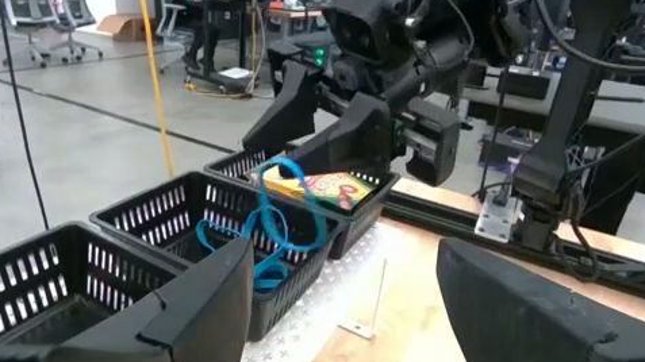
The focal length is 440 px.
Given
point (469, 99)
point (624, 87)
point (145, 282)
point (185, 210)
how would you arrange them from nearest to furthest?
point (145, 282) → point (185, 210) → point (469, 99) → point (624, 87)

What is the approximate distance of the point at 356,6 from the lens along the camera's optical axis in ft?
0.958

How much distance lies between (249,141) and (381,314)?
0.303 metres

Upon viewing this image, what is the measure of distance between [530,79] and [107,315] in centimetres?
101.6

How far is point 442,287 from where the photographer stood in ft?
0.345

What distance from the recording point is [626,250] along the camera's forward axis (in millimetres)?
708

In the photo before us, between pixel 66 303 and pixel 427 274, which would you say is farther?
pixel 427 274

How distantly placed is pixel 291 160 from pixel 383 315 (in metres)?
0.307

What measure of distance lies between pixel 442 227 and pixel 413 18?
463 millimetres

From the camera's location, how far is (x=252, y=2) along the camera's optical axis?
4054 millimetres

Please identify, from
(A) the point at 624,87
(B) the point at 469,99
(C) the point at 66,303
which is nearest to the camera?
(C) the point at 66,303

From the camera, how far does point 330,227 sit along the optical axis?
33.8 cm

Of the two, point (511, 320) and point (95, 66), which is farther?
point (95, 66)

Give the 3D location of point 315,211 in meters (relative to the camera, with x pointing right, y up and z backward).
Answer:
(-0.006, -0.024, -0.340)

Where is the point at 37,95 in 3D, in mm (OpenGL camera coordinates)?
(-2528, 759, -3748)

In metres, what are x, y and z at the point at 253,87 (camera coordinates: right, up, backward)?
(-0.707, 0.955, -4.420)

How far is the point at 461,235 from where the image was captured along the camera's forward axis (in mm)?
695

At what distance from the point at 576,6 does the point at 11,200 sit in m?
2.576

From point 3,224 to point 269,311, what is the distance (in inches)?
90.25

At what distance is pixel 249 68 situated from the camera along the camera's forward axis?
474.2cm

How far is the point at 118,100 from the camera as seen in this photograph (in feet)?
12.507

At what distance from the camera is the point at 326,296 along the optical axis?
1.098ft

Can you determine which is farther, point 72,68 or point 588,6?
point 72,68
